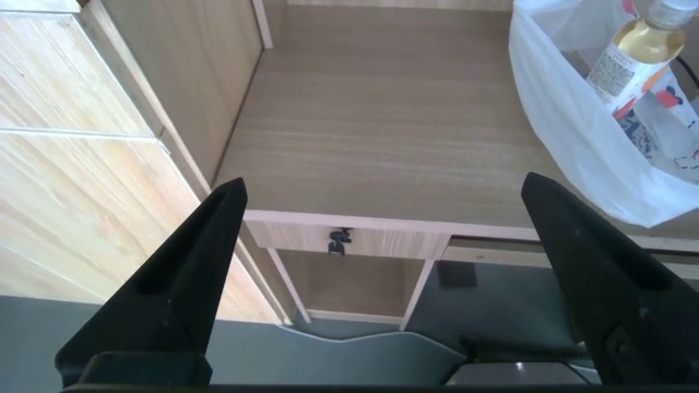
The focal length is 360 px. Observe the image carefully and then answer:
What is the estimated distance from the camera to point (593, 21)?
499mm

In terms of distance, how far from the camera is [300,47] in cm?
61.1

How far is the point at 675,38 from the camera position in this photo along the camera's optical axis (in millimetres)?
389

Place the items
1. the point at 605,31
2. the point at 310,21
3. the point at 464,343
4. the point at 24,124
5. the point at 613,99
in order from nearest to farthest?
the point at 24,124 → the point at 613,99 → the point at 605,31 → the point at 310,21 → the point at 464,343

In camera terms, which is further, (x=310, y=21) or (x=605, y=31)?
(x=310, y=21)

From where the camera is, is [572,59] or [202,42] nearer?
[202,42]

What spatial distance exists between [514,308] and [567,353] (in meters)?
0.168

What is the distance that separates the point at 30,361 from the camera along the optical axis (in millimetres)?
1053

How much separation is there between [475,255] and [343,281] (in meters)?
0.515

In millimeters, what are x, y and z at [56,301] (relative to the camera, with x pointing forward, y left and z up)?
(1150, 922, -309)

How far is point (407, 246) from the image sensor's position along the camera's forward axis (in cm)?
51.8

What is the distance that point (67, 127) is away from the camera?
359 millimetres

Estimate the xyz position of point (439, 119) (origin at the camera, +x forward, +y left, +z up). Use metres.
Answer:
(0.518, -0.133, 0.122)

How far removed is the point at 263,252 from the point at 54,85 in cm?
43.0

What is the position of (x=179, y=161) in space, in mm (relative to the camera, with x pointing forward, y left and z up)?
(400, 185, 48)

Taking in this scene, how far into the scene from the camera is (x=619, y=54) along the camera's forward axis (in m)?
0.412

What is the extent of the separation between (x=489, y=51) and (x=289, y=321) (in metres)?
0.811

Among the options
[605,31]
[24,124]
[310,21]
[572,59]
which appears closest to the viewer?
[24,124]

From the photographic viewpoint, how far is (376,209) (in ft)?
1.433

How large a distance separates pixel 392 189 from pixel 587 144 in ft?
0.716

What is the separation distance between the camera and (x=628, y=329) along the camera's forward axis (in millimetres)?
80

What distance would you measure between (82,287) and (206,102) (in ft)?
2.461
